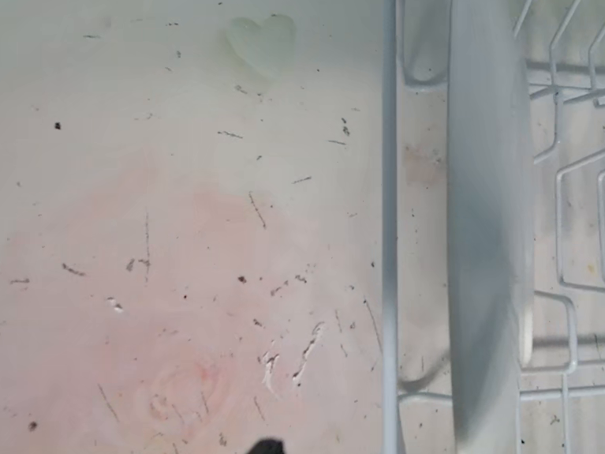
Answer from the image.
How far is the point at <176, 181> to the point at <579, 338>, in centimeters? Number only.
21.9

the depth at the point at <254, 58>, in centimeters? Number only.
28.3

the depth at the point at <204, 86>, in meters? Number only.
0.282

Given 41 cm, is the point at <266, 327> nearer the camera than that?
yes

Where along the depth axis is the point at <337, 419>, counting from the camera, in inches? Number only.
10.7

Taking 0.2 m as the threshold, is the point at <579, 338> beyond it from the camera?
yes

